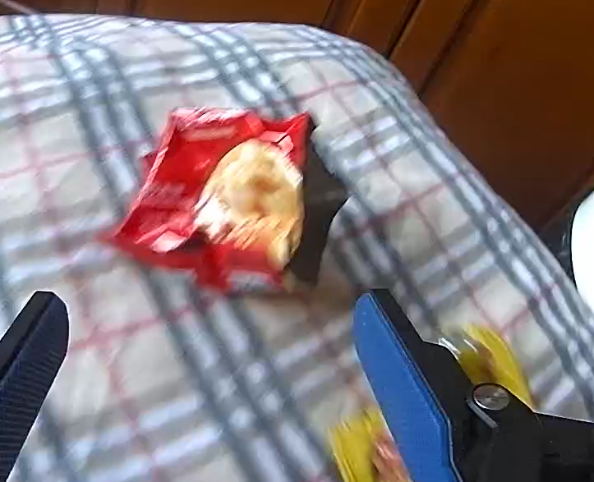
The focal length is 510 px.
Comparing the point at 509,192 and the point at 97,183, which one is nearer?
the point at 97,183

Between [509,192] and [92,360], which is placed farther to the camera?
[509,192]

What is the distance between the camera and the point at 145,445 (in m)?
0.146

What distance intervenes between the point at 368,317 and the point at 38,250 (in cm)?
11.9

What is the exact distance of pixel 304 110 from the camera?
0.825 ft

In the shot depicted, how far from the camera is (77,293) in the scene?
0.163 m

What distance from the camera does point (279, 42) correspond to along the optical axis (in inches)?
11.18

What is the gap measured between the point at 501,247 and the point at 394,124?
0.086m

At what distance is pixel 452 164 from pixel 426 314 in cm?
8.7

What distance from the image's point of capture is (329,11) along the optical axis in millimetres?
632

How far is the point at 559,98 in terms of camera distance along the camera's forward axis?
62.7cm

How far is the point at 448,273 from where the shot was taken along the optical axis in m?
0.229

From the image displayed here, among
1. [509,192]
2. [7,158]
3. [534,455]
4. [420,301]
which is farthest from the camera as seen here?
[509,192]

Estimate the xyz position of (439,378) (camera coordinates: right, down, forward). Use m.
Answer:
(0.027, 0.026, 0.091)

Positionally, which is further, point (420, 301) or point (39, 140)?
point (420, 301)

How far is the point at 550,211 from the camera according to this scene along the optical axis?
2.522 ft

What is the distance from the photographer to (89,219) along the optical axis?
179mm

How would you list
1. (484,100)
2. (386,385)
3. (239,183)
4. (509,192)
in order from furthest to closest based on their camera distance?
1. (509,192)
2. (484,100)
3. (239,183)
4. (386,385)

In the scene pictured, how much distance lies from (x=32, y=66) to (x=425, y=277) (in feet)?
0.684

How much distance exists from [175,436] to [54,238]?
8.3 centimetres

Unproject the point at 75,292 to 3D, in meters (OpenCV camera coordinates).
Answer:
(-0.075, 0.019, 0.163)

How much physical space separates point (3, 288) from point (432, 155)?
8.32 inches

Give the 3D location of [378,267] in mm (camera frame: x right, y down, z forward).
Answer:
(36, 12, 220)
